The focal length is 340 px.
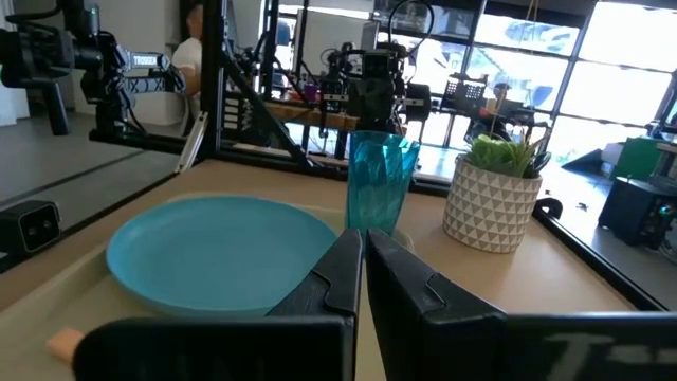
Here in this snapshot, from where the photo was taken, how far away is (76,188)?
259.7 centimetres

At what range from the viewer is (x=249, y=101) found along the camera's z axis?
784 millimetres

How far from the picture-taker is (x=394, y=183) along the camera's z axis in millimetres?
448

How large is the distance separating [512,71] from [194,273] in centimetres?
495.5

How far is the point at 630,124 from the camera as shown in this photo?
437.9 cm

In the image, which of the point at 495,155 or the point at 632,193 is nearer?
the point at 495,155

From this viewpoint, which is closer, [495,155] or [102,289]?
[102,289]

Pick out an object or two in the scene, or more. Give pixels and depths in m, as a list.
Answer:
- cup [378, 182]: 0.445 m
- plant [495, 196]: 0.536 m
- plate [217, 254]: 0.416 m

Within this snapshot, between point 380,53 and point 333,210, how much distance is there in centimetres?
26.3

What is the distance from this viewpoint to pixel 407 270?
0.253ft

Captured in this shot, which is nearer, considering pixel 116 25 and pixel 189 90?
pixel 189 90

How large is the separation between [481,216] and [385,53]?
302 millimetres

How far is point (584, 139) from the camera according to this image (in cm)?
450.6

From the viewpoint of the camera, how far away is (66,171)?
112.16 inches

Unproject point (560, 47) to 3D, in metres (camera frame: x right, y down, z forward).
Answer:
(2.797, -1.814, 4.266)

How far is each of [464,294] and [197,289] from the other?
337mm

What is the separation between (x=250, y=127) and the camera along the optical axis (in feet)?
2.914

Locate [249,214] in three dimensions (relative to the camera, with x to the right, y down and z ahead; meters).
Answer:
(-0.129, 0.032, 0.514)
